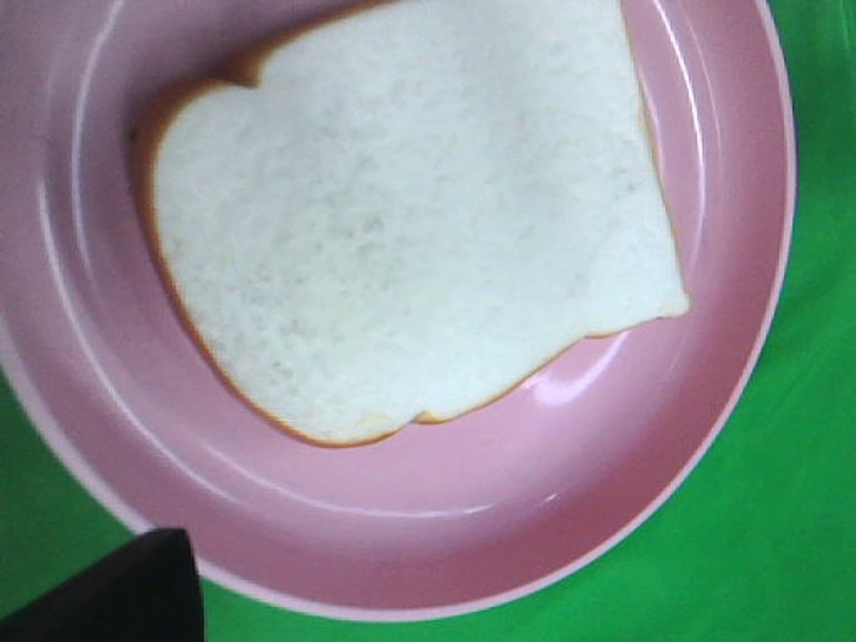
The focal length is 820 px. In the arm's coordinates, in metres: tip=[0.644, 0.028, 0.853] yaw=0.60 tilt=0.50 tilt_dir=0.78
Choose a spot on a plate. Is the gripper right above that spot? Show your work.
Plate: pixel (443, 519)
Where the gripper would land: (339, 396)
Offset right in the image ≈ 0.033 m
Offset up in the image ≈ -0.046 m
Image right, in the arm's axes = (cos(yaw), sin(yaw)) = (cos(0.60), sin(0.60)) = (0.825, 0.565)
Image up, in the arm's axes = (-sin(yaw), cos(yaw)) = (-0.565, 0.825)
Move = offset right * image right + offset up * image up = 0.033 * (0.825, 0.565) + (-0.046) * (-0.565, 0.825) = (0.053, -0.019) m
New position = tip + move = (0.644, 0.028) + (0.053, -0.019) = (0.697, 0.009) m
Length of the move = sqrt(0.053^2 + (-0.019)^2) = 0.056 m
Lined up (within 0.02 m)? 0.056 >= 0.02, so no
